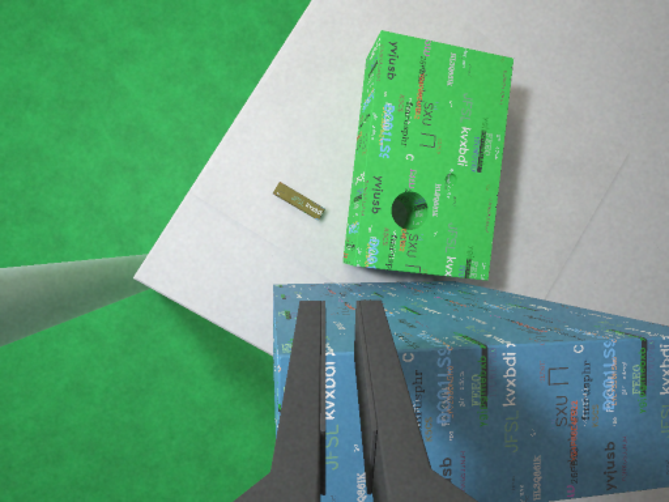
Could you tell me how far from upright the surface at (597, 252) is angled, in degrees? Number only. 90
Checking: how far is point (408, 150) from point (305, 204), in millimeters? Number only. 107
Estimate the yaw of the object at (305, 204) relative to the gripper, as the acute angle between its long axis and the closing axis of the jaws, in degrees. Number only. 30
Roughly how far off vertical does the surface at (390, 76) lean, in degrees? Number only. 90
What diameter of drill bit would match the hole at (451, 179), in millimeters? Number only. 11
